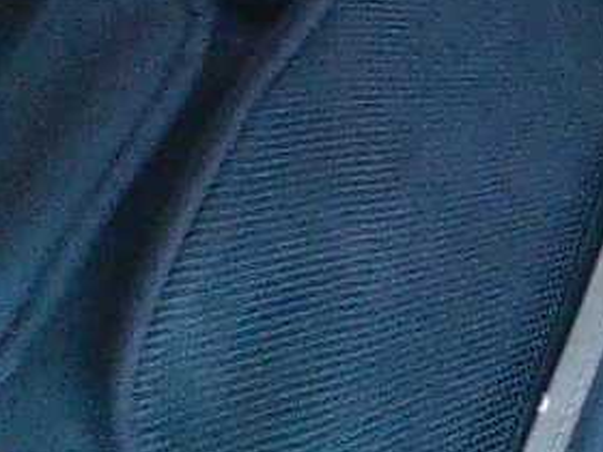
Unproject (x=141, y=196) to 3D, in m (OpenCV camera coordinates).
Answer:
(-0.034, -0.007, 0.188)

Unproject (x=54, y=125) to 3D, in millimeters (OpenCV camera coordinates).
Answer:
(-51, -21, 183)

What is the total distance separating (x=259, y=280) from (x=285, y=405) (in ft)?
0.09

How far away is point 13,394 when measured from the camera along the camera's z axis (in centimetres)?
17.3

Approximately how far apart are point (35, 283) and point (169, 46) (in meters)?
0.06

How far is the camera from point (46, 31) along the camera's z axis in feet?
0.61

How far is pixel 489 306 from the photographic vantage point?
0.21 meters

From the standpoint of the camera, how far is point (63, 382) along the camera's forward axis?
175mm

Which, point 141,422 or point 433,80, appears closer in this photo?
point 141,422

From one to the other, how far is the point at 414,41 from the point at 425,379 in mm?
86

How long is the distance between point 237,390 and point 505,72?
0.11 m

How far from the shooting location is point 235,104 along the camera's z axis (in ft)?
0.62

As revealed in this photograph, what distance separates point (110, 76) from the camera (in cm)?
19.0

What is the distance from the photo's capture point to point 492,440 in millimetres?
202

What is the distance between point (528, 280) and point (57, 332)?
114 mm

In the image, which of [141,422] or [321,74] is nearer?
[141,422]

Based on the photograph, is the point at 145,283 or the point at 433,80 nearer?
the point at 145,283

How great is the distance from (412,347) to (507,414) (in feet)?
0.10

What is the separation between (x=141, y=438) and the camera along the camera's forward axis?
0.563ft

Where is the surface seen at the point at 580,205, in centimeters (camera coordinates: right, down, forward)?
(7.7, -0.6, 22.8)

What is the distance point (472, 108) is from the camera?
0.22m
